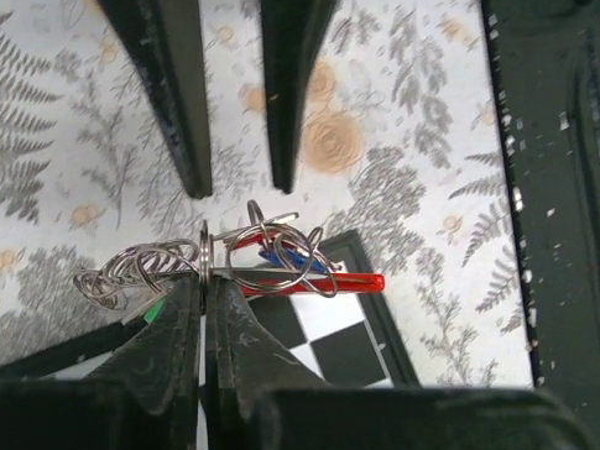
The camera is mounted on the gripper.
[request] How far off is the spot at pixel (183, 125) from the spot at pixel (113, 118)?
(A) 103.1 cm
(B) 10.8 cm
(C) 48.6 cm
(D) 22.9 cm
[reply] (D) 22.9 cm
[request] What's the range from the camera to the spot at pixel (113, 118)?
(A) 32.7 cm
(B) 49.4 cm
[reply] (A) 32.7 cm
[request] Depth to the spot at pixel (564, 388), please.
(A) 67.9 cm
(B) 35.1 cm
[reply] (B) 35.1 cm
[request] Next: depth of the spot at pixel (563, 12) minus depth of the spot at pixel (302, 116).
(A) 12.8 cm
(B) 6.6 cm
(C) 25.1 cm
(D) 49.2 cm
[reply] (C) 25.1 cm
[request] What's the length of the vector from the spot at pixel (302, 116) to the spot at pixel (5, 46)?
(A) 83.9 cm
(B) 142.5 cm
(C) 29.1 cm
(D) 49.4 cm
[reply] (C) 29.1 cm
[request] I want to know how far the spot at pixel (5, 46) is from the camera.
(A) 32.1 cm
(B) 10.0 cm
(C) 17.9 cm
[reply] (A) 32.1 cm
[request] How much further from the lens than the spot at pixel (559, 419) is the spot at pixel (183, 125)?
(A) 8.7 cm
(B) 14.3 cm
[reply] (A) 8.7 cm
